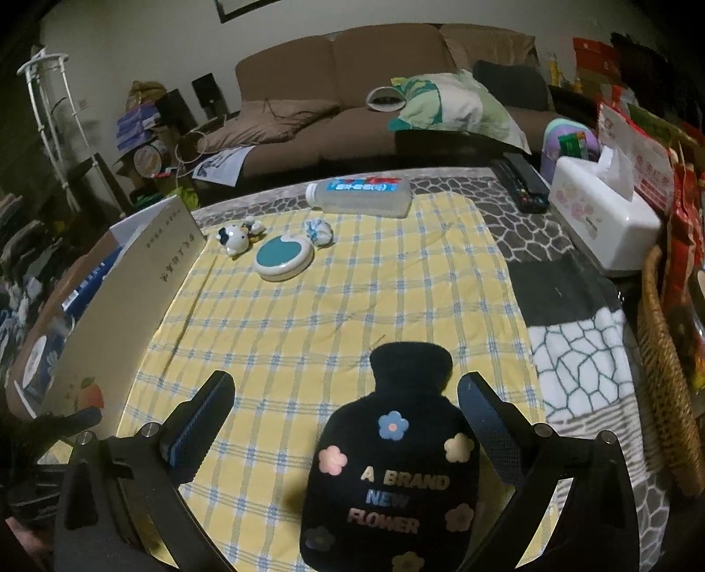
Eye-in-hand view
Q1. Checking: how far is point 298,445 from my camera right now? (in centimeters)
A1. 18.9

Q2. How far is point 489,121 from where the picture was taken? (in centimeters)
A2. 64.9

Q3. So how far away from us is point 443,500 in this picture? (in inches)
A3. 4.9

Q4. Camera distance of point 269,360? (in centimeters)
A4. 25.0

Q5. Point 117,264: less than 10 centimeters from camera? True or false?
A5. false

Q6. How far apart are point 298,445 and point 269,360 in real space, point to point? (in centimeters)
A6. 9.0

